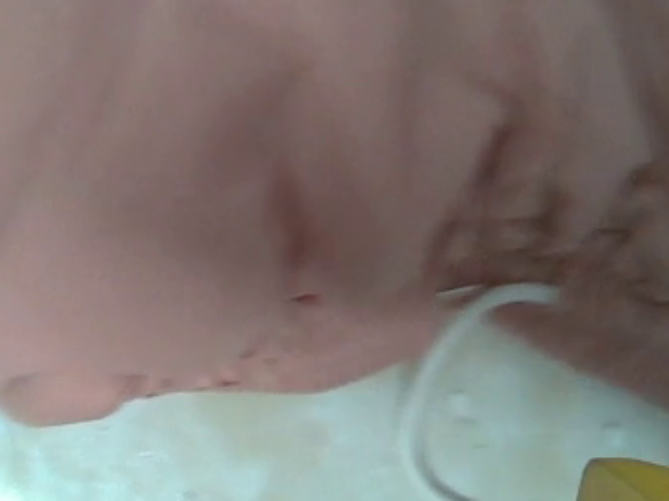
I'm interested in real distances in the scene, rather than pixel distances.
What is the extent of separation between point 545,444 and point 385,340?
76 mm

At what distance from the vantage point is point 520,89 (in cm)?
19.8

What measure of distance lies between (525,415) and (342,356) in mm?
74

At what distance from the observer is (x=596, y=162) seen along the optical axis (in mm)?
206

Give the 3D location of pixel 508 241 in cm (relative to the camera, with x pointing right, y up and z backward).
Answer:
(4.5, 0.3, -21.0)

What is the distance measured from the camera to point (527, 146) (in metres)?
0.20

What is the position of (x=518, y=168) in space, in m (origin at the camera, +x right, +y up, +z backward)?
(0.046, 0.021, -0.201)

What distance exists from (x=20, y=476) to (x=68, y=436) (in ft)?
0.06

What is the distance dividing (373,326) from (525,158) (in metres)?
0.06

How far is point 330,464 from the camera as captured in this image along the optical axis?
239mm

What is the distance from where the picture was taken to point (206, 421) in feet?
0.76

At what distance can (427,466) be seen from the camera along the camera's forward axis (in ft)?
0.80

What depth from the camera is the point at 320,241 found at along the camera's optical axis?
0.19 meters

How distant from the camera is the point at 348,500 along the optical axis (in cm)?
24.0

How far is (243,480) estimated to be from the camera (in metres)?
0.23

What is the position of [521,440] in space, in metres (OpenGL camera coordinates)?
(0.057, -0.058, -0.249)

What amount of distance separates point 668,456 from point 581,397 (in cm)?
3.3
